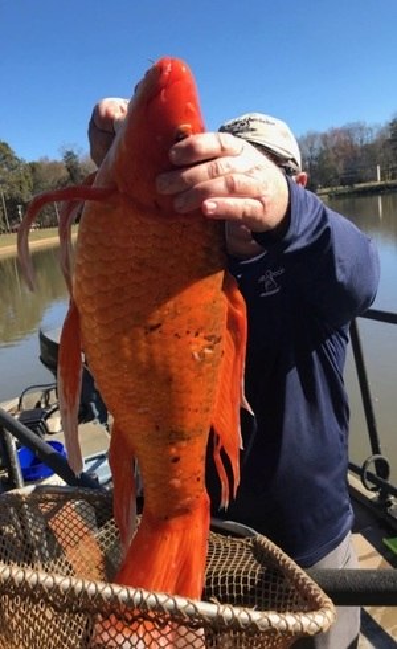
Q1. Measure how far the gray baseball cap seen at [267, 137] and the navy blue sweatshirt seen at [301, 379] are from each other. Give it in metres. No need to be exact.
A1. 0.45

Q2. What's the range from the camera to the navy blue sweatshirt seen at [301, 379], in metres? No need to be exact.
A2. 1.85

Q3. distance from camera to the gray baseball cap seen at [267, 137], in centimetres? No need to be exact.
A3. 184

